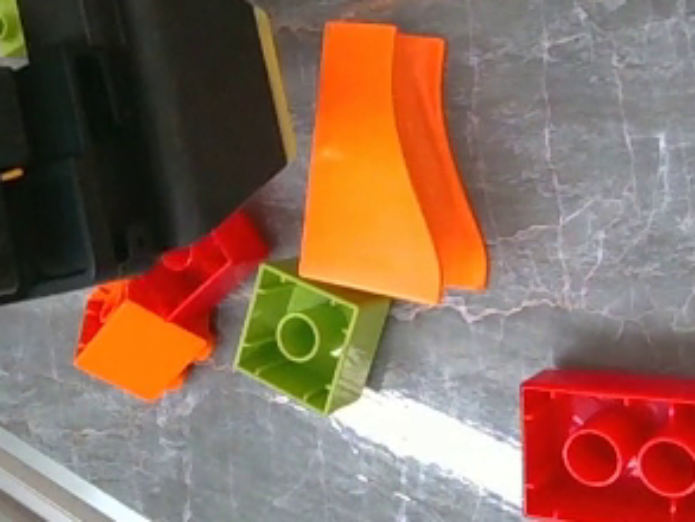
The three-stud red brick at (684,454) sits 0.207 m from the camera.
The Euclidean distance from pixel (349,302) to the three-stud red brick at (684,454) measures 0.084 m.
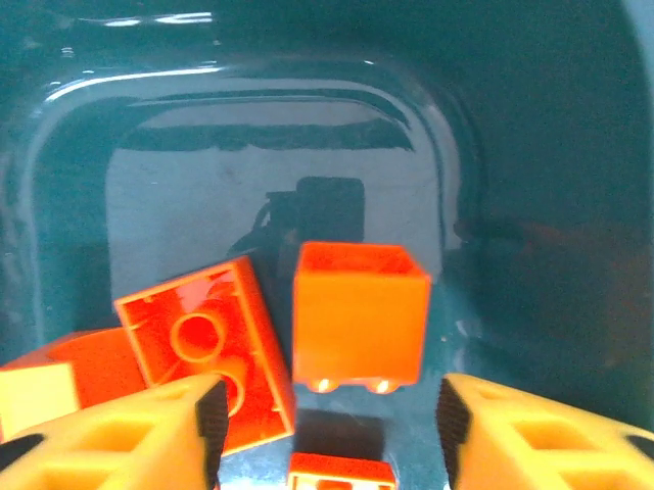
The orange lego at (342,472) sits 0.120 m from the camera.
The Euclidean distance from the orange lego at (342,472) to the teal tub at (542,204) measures 0.095 m.
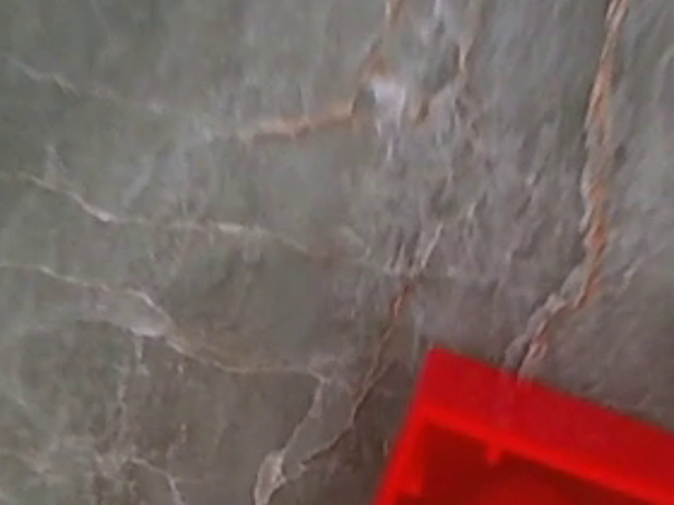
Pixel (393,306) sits 0.101 m from the camera.
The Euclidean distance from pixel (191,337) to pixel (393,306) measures 0.022 m.
